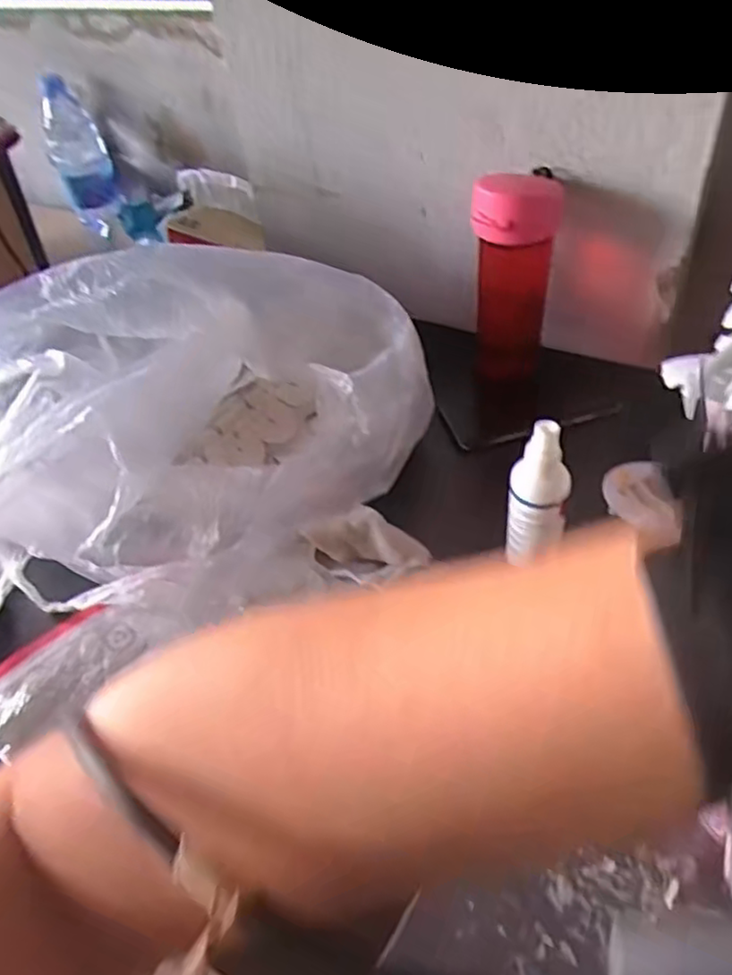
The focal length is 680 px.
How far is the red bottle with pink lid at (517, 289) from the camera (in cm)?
62.7
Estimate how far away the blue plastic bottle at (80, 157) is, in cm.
93.8
